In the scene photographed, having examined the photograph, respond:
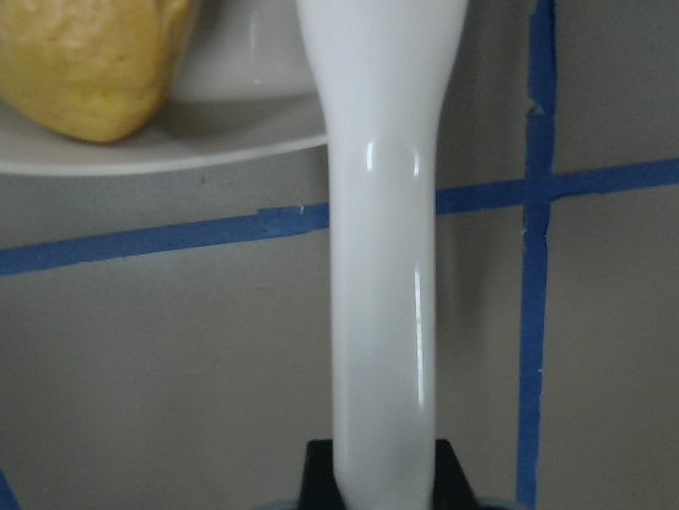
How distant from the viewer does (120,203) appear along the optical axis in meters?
0.20

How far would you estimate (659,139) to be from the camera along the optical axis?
202 mm

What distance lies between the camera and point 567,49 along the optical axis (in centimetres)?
18.8

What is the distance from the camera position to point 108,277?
21.2 cm

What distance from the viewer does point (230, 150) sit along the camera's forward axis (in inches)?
7.21

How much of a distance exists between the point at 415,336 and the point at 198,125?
0.335 ft

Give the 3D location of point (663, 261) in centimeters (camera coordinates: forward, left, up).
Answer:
(22.1, -12.7, -0.2)

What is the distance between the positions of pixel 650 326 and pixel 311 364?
0.14m

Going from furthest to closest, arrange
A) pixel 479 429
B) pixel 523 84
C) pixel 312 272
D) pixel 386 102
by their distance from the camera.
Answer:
pixel 479 429 > pixel 312 272 > pixel 523 84 > pixel 386 102

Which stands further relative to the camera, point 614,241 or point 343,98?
point 614,241

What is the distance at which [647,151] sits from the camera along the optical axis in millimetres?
204

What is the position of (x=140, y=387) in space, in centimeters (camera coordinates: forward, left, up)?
(23.4, 8.2, -5.5)

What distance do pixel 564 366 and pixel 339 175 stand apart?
0.17 m

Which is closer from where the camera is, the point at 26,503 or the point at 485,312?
the point at 485,312

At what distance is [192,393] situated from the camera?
23.6 cm

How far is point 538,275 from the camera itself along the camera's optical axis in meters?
0.22

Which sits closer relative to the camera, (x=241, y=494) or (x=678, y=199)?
(x=678, y=199)

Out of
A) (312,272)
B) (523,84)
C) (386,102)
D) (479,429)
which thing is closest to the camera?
(386,102)

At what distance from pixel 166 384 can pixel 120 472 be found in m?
0.06

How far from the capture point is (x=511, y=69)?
0.621 ft

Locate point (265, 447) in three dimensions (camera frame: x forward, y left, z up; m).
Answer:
(0.251, 0.033, -0.086)

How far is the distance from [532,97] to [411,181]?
99mm

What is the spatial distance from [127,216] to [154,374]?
6.8 cm
